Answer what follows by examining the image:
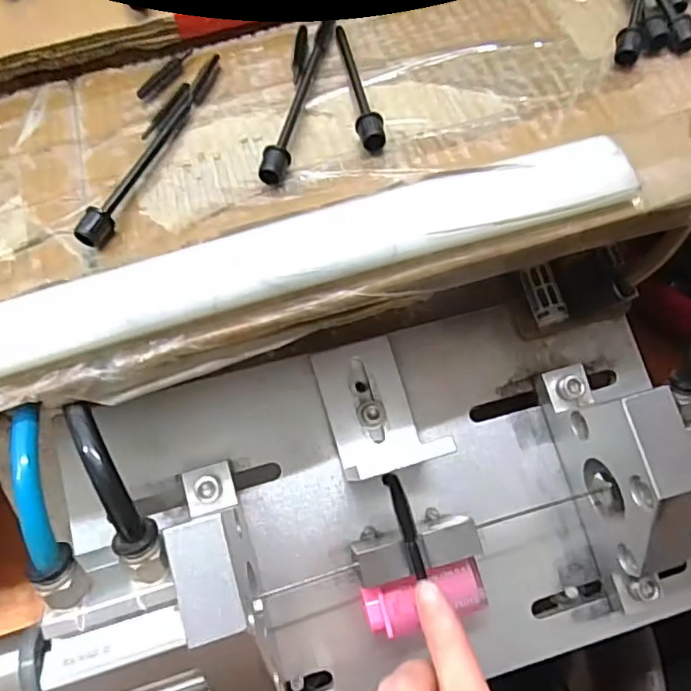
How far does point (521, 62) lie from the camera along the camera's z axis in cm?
24.5

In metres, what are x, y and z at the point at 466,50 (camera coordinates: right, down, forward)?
(0.052, -0.127, 0.251)

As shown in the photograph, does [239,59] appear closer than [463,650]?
No

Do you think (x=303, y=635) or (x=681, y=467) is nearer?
(x=681, y=467)

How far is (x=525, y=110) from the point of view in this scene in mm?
231

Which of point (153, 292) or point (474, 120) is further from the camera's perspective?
point (474, 120)

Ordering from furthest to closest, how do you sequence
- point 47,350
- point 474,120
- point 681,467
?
1. point 474,120
2. point 681,467
3. point 47,350

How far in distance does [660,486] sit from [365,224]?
0.14 m

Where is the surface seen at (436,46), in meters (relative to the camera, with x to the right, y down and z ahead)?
(0.040, -0.131, 0.255)

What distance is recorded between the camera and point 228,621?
184 mm

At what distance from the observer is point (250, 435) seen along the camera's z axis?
26.4 centimetres

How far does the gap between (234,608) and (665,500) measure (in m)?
0.15

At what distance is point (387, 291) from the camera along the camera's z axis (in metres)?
0.20

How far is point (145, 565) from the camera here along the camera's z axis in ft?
0.62

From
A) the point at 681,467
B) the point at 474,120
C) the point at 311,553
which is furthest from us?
the point at 311,553

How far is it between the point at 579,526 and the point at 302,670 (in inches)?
5.44

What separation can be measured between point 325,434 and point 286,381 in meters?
0.03

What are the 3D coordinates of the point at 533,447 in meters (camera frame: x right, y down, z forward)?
(0.088, 0.048, 0.272)

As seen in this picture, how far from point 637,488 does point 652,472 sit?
0.54 inches

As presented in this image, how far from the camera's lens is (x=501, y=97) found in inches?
9.27

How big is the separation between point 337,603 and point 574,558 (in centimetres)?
10.9

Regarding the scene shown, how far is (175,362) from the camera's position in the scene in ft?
0.64

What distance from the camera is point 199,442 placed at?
26.2cm
